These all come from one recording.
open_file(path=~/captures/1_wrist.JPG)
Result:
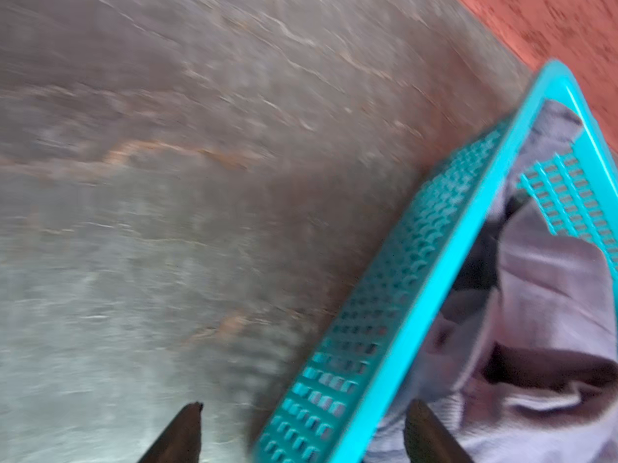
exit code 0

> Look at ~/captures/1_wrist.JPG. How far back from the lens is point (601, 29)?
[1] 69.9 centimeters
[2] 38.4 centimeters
[2]
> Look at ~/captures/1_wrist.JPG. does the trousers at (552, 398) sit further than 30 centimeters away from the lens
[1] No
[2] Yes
[1]
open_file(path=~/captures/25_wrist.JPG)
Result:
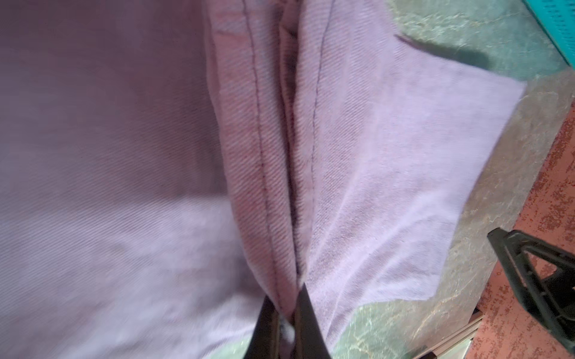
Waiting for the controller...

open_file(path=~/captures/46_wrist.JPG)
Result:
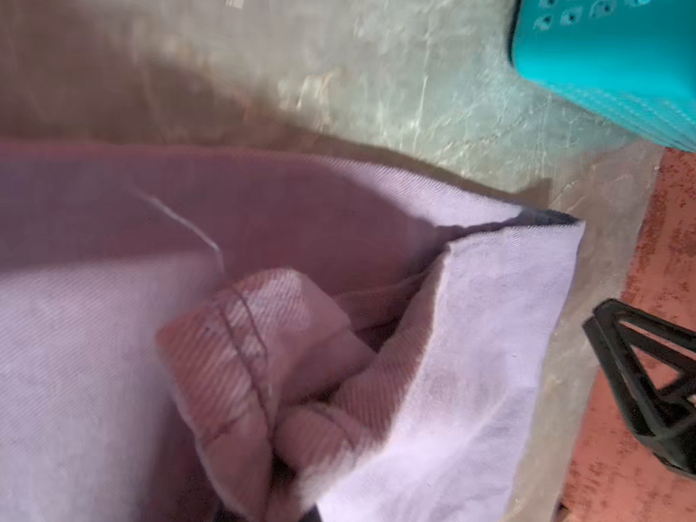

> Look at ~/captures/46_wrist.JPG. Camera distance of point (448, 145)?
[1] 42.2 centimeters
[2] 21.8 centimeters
[2]
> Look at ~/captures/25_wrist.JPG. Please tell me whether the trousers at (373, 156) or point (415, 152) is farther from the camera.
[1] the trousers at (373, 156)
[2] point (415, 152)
[2]
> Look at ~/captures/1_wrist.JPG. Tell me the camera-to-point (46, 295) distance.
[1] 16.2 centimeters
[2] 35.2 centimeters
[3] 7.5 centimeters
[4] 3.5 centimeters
[1]
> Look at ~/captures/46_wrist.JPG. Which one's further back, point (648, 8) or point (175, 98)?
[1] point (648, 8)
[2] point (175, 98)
[1]
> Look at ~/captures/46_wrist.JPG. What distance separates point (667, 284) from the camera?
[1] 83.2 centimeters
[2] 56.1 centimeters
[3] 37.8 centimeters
[2]
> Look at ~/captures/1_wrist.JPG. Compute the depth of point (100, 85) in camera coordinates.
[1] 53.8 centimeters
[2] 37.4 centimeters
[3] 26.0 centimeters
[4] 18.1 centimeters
[4]
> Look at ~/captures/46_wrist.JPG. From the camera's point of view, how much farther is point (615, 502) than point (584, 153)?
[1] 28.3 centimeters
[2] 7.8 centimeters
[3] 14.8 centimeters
[1]
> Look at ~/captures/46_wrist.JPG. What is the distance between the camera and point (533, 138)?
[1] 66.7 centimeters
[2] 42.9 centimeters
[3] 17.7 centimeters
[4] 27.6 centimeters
[4]
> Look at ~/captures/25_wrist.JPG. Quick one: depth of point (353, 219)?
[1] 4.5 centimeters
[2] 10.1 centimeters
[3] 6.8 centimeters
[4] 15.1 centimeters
[4]
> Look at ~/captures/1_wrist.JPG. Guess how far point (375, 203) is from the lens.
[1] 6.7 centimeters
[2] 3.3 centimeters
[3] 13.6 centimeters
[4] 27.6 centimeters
[4]
